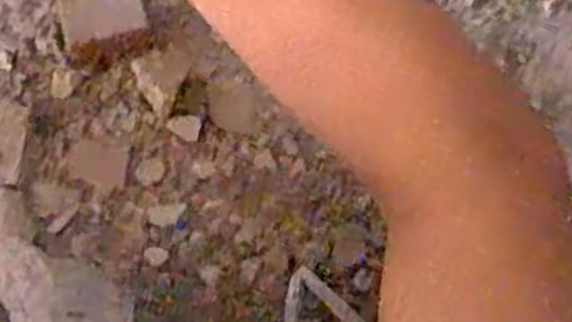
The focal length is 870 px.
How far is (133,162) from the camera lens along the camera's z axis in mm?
712

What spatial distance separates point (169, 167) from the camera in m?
0.711

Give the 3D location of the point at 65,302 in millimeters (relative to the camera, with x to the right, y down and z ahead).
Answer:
(-159, 102, 629)

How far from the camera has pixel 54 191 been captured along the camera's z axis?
27.75 inches

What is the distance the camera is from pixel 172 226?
0.706 metres

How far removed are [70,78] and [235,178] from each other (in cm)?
16.0

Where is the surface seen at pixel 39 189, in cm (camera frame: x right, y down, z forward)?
(-20.0, 2.3, 70.3)

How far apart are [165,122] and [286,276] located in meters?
0.159

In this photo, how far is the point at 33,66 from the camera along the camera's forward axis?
72.0cm

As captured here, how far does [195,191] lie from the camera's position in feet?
2.325

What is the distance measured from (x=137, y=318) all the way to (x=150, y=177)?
11.3 cm

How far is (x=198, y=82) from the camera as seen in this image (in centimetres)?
71.4

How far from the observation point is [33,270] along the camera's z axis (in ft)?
2.051

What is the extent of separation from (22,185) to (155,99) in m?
0.127

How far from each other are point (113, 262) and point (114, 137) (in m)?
0.101

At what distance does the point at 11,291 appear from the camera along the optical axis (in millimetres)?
625

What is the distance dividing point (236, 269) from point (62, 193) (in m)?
0.154

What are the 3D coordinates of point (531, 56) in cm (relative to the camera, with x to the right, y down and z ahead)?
(19.9, -8.5, 70.9)
